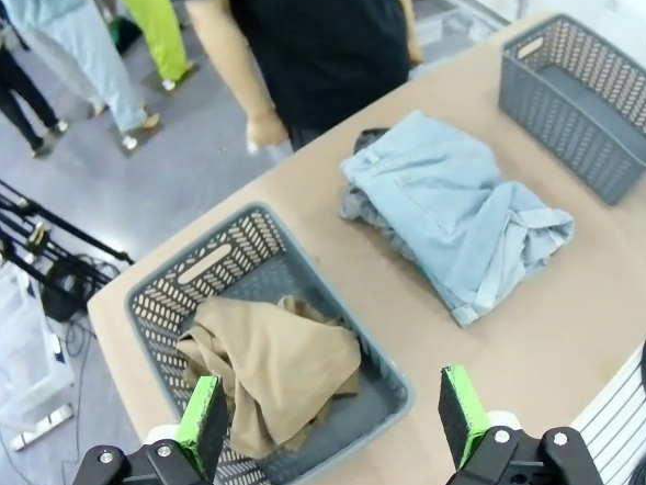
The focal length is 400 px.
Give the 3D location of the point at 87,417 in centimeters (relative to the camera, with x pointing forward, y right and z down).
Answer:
(140.7, -102.8, 76.3)

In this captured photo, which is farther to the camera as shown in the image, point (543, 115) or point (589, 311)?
point (543, 115)

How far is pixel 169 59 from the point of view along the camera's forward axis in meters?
2.020

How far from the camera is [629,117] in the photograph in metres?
0.557

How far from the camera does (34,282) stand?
5.628 ft

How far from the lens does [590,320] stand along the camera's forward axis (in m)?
0.454

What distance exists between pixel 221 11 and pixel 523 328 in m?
0.668

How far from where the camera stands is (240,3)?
0.588 m

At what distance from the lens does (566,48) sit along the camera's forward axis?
1.953 ft

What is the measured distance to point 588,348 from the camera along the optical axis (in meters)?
0.439

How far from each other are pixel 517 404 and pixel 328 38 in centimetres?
64.0

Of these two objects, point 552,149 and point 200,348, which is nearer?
point 200,348

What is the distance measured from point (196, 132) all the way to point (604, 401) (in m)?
2.006

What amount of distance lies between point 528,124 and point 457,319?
0.351 meters

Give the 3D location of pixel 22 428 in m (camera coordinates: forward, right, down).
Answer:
(1.269, -1.341, 0.828)

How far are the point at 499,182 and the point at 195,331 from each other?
43.3 centimetres

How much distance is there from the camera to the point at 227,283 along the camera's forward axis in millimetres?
559

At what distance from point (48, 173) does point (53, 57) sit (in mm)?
752

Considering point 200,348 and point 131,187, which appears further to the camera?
point 131,187

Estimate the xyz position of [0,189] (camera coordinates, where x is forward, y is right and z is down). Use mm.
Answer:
(2128, -2266, -388)

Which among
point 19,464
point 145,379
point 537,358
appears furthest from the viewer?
point 19,464

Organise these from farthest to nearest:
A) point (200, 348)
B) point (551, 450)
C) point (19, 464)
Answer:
point (19, 464), point (200, 348), point (551, 450)

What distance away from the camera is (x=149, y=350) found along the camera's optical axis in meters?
0.422
